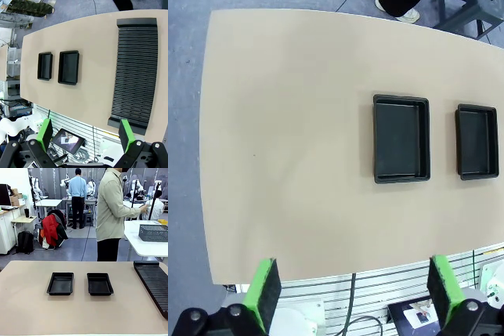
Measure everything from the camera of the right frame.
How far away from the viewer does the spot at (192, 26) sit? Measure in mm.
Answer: ~1265 millimeters
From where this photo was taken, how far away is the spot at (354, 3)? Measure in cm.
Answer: ~147.4 centimeters
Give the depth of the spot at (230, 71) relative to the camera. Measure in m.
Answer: ~0.532 meters
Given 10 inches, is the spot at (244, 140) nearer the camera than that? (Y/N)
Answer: N
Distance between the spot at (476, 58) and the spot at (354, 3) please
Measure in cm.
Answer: ~107.6 centimeters
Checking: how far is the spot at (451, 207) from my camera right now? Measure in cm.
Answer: ~67.5 centimeters
